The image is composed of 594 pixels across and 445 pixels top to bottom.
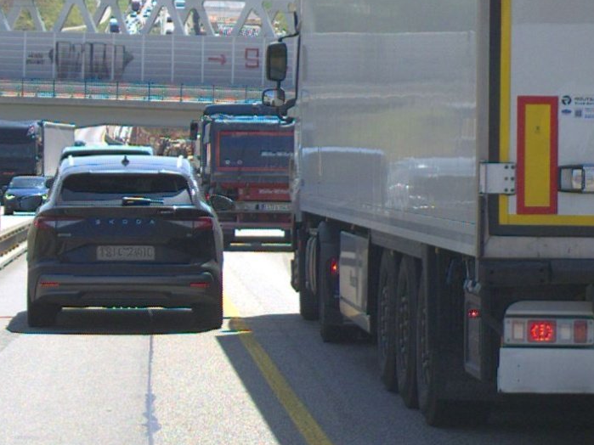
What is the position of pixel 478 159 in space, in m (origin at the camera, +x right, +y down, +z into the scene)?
(0.94, -0.33, 15.18)

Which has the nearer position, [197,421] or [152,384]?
[197,421]

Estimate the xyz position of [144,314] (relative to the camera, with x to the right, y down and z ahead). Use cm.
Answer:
(-148, 90, 2831)

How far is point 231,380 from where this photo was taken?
2035cm

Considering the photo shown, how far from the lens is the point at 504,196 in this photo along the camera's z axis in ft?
46.0

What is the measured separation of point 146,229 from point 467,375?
9980mm

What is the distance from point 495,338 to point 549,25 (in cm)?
315

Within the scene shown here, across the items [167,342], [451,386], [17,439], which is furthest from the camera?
[167,342]

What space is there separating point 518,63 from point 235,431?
3774mm

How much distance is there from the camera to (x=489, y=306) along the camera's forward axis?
1613 centimetres

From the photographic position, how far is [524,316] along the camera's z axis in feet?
45.2

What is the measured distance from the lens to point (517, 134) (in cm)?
1353

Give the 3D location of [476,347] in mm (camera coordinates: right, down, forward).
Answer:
(987, 686, 16100)

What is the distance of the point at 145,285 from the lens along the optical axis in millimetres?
25753

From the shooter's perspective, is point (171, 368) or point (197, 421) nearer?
point (197, 421)

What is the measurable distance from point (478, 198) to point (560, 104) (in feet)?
5.46

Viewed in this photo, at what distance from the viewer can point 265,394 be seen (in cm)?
1916

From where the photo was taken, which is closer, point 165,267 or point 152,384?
point 152,384

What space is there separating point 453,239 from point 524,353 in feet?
8.63

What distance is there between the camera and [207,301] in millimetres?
26042

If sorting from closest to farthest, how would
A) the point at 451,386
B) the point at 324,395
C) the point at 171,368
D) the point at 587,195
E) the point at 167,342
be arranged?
the point at 587,195
the point at 451,386
the point at 324,395
the point at 171,368
the point at 167,342

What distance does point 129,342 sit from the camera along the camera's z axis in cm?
2425

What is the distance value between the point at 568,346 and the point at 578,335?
0.25 ft
